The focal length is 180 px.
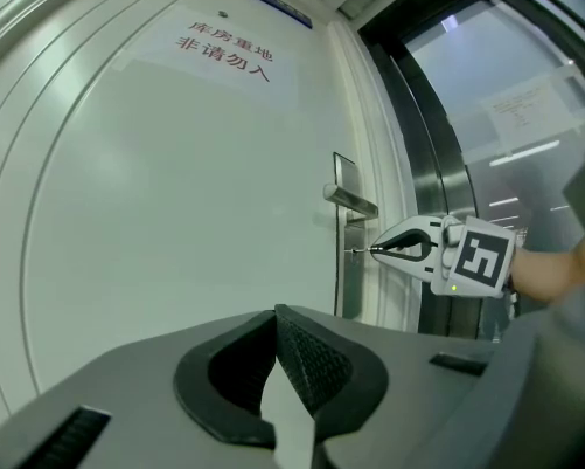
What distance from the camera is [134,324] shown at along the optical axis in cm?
12.9

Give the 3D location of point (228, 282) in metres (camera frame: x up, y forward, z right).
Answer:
(-0.057, 0.195, -0.075)

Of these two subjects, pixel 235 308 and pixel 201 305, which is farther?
pixel 235 308

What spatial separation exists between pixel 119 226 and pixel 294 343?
19.3 cm

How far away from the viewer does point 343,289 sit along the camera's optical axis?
1.001ft

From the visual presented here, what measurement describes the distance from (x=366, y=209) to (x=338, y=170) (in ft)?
0.385

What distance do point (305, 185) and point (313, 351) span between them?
0.249 metres

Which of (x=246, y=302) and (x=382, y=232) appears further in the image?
(x=382, y=232)

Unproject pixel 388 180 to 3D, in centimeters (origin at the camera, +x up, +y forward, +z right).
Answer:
(12.5, 38.7, 23.0)

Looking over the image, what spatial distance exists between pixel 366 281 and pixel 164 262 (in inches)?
13.52

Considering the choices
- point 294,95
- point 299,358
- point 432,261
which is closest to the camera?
point 299,358

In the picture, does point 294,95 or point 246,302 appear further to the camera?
point 294,95

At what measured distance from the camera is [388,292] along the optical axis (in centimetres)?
33.9

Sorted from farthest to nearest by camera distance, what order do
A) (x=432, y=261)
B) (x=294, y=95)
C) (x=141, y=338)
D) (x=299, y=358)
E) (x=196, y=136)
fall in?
(x=294, y=95)
(x=432, y=261)
(x=196, y=136)
(x=141, y=338)
(x=299, y=358)

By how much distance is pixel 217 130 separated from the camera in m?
0.202

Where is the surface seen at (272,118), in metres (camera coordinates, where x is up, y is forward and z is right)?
(0.195, 0.260, -0.030)

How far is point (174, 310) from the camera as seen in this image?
0.513ft

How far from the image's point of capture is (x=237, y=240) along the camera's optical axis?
8.18 inches

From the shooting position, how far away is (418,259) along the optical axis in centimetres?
23.3

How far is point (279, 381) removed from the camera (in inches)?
8.63

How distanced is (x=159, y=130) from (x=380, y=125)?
514 millimetres

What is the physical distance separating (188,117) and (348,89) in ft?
1.615

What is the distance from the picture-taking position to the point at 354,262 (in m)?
0.326
